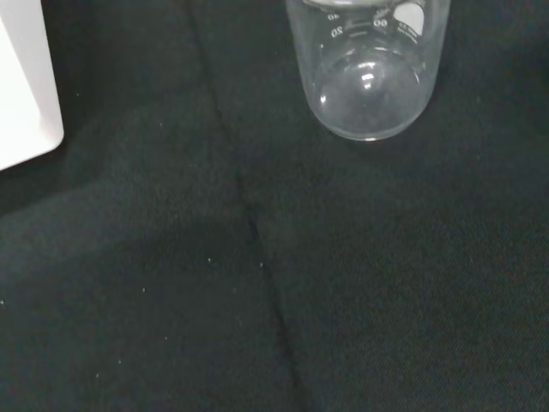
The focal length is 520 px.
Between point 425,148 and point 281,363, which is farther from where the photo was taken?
point 425,148

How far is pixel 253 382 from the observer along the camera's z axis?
17.7cm

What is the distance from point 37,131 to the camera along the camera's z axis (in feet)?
0.69

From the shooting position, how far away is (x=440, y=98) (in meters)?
0.21

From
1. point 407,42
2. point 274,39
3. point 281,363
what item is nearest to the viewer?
point 407,42

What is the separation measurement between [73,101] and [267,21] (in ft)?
0.31

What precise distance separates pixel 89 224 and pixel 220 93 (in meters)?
0.08

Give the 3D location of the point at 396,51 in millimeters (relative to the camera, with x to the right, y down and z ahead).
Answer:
(36, -47, 160)

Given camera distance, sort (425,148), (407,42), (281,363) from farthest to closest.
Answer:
(425,148) > (281,363) > (407,42)

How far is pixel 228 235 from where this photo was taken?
0.20 m

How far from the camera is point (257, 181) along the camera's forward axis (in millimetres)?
206

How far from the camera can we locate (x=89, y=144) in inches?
8.87

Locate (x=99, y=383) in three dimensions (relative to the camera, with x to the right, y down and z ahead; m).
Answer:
(-0.062, 0.062, 0.185)

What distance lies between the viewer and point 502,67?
0.680 ft

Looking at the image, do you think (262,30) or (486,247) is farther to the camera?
(262,30)

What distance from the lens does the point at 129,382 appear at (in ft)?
0.60

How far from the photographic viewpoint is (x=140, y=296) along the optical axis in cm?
19.5

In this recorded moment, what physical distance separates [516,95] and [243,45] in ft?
0.38

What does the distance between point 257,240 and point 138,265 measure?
0.05 meters

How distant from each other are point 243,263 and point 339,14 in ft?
0.31

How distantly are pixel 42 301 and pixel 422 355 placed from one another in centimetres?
14.0

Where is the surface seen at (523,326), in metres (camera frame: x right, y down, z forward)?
(0.079, 0.039, 0.170)

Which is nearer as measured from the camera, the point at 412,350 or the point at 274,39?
the point at 412,350
